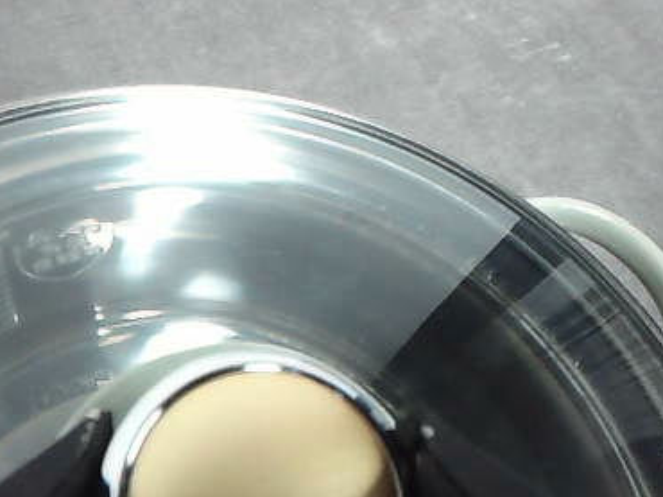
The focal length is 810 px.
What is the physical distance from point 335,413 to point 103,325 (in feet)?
0.377

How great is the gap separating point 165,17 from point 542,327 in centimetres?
28.1

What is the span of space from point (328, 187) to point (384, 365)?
2.10 inches

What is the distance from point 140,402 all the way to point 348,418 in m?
0.031

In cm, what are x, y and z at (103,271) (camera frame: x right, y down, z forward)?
(-6.1, 0.6, 21.3)

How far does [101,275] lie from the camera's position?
0.214 m

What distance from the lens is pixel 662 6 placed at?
0.503 meters

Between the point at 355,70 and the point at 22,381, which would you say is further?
the point at 355,70

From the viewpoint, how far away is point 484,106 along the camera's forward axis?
1.420 feet

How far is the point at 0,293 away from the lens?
0.202m

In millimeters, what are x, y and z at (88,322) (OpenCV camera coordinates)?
(-66, 20, 216)

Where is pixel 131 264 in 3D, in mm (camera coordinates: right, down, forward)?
(-54, 4, 215)

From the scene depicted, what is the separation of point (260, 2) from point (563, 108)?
0.169 metres

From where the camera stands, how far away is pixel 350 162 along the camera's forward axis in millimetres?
216

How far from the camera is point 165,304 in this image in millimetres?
222

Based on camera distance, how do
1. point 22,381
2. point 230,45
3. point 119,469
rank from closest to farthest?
point 119,469
point 22,381
point 230,45

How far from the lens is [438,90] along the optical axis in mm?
431

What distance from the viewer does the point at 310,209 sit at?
0.708 feet

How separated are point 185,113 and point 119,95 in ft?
0.059

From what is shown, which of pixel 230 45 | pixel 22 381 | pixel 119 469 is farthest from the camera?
pixel 230 45

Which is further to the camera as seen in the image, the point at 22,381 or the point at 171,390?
the point at 22,381

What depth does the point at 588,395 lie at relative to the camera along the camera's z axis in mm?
211

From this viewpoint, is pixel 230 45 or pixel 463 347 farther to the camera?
pixel 230 45
